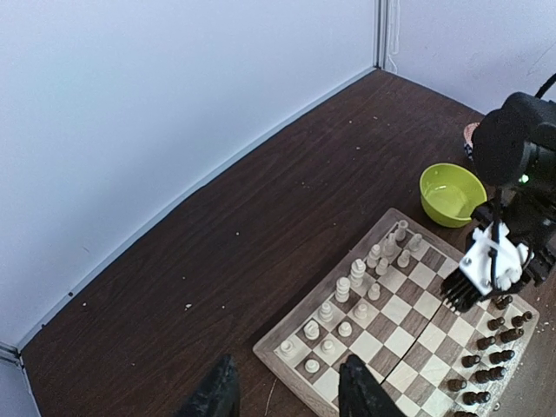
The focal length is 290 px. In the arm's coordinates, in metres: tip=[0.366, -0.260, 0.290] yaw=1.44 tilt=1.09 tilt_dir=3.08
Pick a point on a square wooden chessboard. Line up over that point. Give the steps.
Square wooden chessboard: at (412, 342)
Going straight down, the gripper lands at: (317, 397)
Error right in the picture ~ 0.118 m
Error up in the picture ~ 0.055 m
Picture right, in the arm's axes = (cos(yaw), sin(yaw)) = (cos(1.44), sin(1.44)) = (0.130, 0.991)
Picture up, in the arm's axes = (-sin(yaw), cos(yaw)) = (-0.991, 0.130)
Move = error right * picture right + error up * picture up = 0.118 * (0.130, 0.991) + 0.055 * (-0.991, 0.130) = (-0.039, 0.124) m
Goal = tip + move = (0.366, -0.260) + (-0.039, 0.124) = (0.327, -0.136) m
Length of the move = sqrt((-0.039)**2 + 0.124**2) = 0.130 m
Lined up before the move (within 0.02 m)? 0.130 >= 0.02, so no
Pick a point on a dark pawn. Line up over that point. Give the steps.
Dark pawn: at (495, 323)
Going straight down, the gripper lands at: (317, 397)
Error right in the picture ~ 0.232 m
Error up in the picture ~ 0.057 m
Picture right, in the arm's axes = (cos(yaw), sin(yaw)) = (cos(1.44), sin(1.44)) = (0.130, 0.991)
Picture up, in the arm's axes = (-sin(yaw), cos(yaw)) = (-0.991, 0.130)
Move = error right * picture right + error up * picture up = 0.232 * (0.130, 0.991) + 0.057 * (-0.991, 0.130) = (-0.026, 0.237) m
Goal = tip + move = (0.366, -0.260) + (-0.026, 0.237) = (0.340, -0.023) m
Length of the move = sqrt((-0.026)**2 + 0.237**2) = 0.238 m
Lined up before the move (within 0.02 m)? 0.238 >= 0.02, so no
